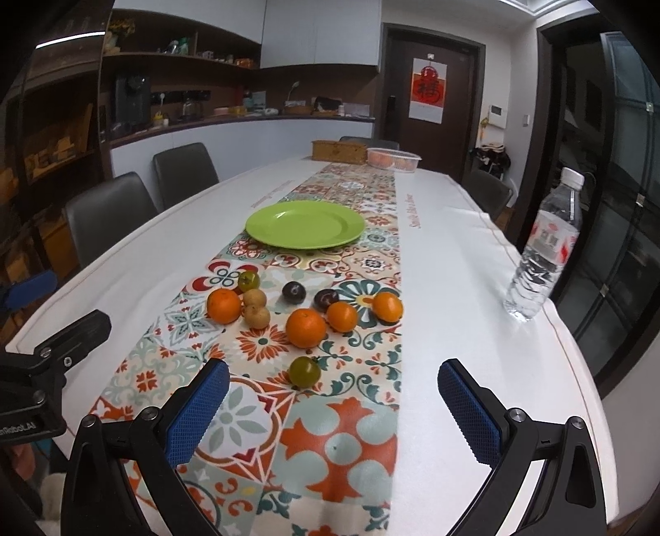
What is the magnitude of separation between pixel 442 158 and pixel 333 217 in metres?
2.269

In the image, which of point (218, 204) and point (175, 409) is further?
point (218, 204)

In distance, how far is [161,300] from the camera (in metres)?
0.286

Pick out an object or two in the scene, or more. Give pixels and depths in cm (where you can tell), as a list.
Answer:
- empty green plate [305, 224]: 47.6 cm
- water bottle [545, 248]

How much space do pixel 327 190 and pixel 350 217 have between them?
0.837ft

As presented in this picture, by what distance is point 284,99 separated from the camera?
1.918 meters

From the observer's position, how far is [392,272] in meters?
0.368

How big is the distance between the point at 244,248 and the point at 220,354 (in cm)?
21.9

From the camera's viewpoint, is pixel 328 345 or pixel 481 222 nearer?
pixel 328 345

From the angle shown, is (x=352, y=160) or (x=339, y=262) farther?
(x=352, y=160)

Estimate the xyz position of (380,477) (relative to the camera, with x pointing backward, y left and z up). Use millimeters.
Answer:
(-147, -35, -145)

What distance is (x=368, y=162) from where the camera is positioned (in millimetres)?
1114

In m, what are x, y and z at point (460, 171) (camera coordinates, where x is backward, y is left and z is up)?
(-2.150, -1.276, 1.132)

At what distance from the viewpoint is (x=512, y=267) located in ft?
1.375

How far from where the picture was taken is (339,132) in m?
1.836

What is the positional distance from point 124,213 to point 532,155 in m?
2.428

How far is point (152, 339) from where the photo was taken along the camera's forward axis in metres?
0.233

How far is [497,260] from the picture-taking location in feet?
1.428
